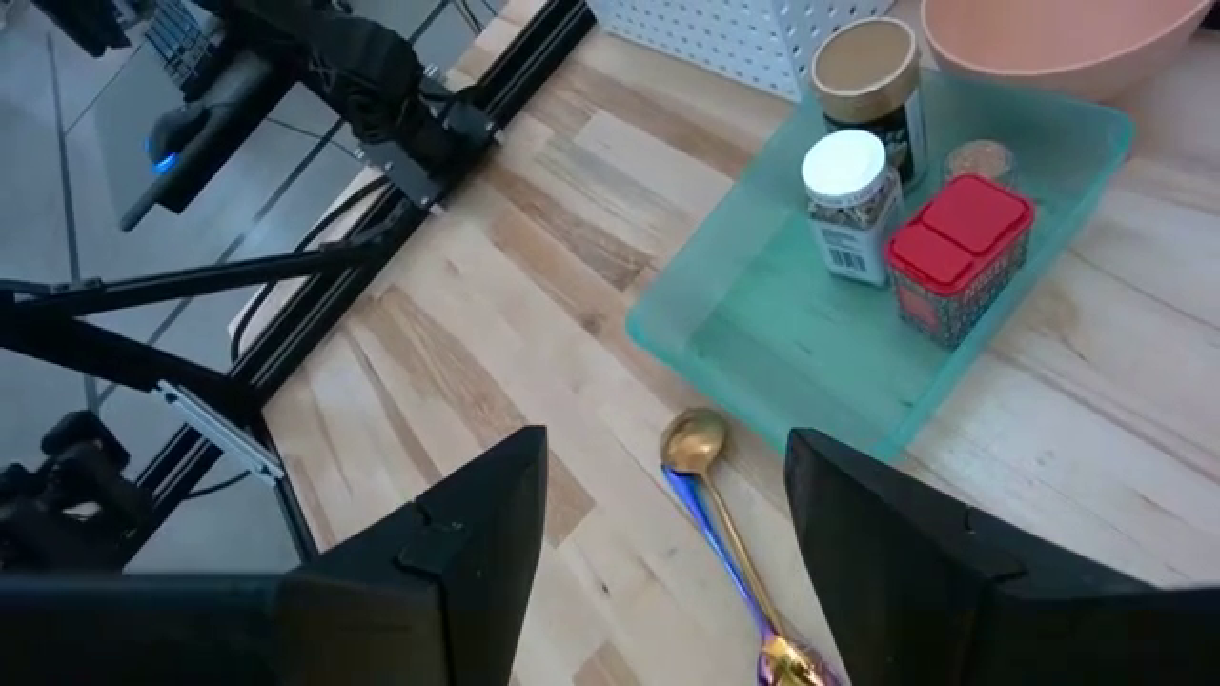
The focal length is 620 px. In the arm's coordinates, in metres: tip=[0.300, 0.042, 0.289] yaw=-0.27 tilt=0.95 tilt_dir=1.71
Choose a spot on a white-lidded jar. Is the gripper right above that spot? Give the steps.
White-lidded jar: at (849, 178)
Spot straight below the gripper: (899, 604)
Gap right in the image ≈ 0.029 m (measured in the arm's xy plane; from this camera angle, the point appears left of the landing spot)
Gap up in the image ≈ 0.206 m
Image right, in the arm's axes = (cos(yaw), sin(yaw)) = (cos(-0.27), sin(-0.27)) = (0.964, -0.267)
Image up, in the arm's axes = (-sin(yaw), cos(yaw)) = (0.267, 0.964)
Move = gap right * image right + gap up * image up = 0.029 * (0.964, -0.267) + 0.206 * (0.267, 0.964) = (0.083, 0.191) m
New position = tip + move = (0.300, 0.042) + (0.083, 0.191) = (0.383, 0.233) m
Distance to move = sqrt(0.083^2 + 0.191^2) = 0.208 m
Lined up (within 0.02 m)? 0.208 >= 0.02, so no
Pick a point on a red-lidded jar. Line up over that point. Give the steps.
Red-lidded jar: at (955, 250)
Spot straight below the gripper: (899, 604)
Gap right in the image ≈ 0.071 m
Gap up in the image ≈ 0.161 m
Image right, in the arm's axes = (cos(yaw), sin(yaw)) = (cos(-0.27), sin(-0.27)) = (0.964, -0.267)
Image up, in the arm's axes = (-sin(yaw), cos(yaw)) = (0.267, 0.964)
Move = gap right * image right + gap up * image up = 0.071 * (0.964, -0.267) + 0.161 * (0.267, 0.964) = (0.111, 0.136) m
New position = tip + move = (0.300, 0.042) + (0.111, 0.136) = (0.411, 0.178) m
Distance to move = sqrt(0.111^2 + 0.136^2) = 0.176 m
Already lined up (within 0.02 m)? 0.176 >= 0.02, so no
